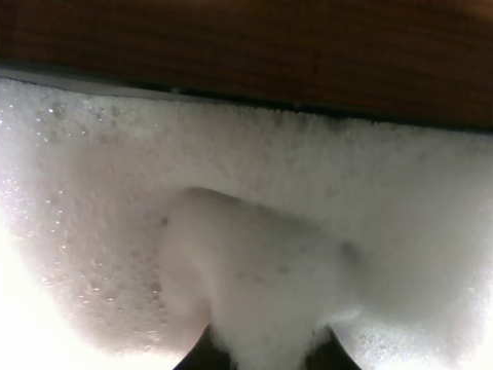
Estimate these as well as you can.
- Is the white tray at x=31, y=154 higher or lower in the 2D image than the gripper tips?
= higher
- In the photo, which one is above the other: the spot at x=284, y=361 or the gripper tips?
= the gripper tips
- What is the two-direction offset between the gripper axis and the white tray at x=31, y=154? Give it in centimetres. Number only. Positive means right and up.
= [-5.9, 4.2]
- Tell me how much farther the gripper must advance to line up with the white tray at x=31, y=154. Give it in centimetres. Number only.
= 0.8
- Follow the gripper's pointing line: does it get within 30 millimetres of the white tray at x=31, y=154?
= no
